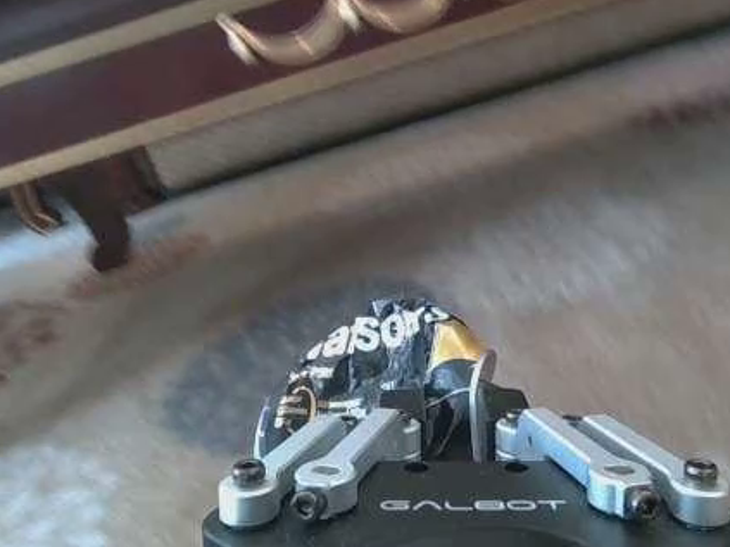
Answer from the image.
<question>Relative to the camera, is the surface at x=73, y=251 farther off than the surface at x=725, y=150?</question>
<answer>yes</answer>
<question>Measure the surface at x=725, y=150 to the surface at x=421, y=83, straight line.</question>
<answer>3.1 ft</answer>
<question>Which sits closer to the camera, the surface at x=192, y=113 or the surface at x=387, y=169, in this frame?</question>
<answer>the surface at x=192, y=113</answer>
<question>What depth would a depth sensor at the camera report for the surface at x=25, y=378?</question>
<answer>3.5 ft</answer>
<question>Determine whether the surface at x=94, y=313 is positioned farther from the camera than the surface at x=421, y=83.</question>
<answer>no</answer>
